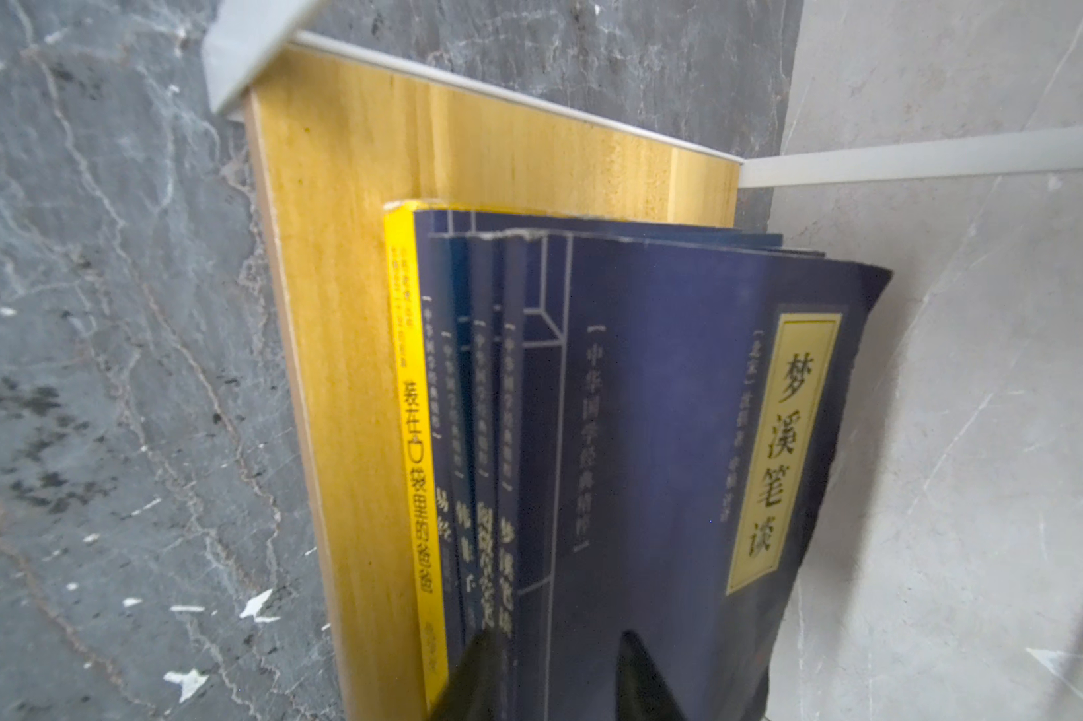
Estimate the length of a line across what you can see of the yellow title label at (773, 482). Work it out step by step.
Actual size ≈ 8.9 cm
Edges: (751, 582), (811, 314)
Apparent size = sqrt((811 - 751)^2 + (582 - 314)^2) = 275 px
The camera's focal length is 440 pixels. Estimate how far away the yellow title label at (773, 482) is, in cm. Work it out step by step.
Depth = focal length * actual size / apparent size = 440 * 8.9 / 275 = 14.2 cm
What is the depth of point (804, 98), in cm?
30.6
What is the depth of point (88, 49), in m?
0.093
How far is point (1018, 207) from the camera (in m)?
0.252
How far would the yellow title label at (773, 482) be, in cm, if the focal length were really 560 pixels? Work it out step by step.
Depth = focal length * actual size / apparent size = 560 * 8.9 / 275 = 18.1 cm
